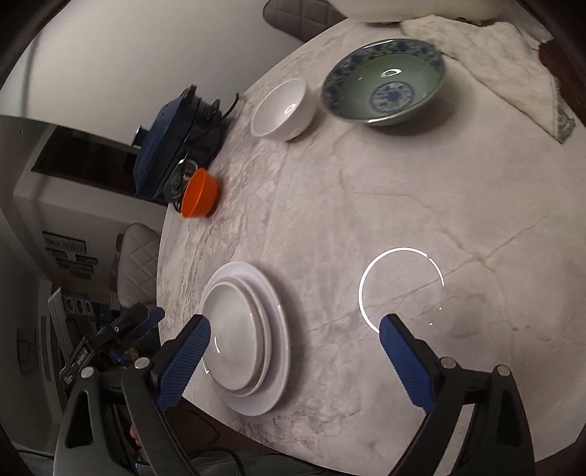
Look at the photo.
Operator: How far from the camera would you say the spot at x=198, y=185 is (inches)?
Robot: 18.2 in
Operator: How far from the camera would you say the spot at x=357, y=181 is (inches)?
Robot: 9.0 in
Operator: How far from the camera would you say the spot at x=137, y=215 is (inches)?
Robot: 70.4 in
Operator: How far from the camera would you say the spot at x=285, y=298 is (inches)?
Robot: 10.5 in
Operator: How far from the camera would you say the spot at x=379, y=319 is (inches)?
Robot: 7.3 in
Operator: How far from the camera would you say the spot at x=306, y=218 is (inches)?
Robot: 10.6 in
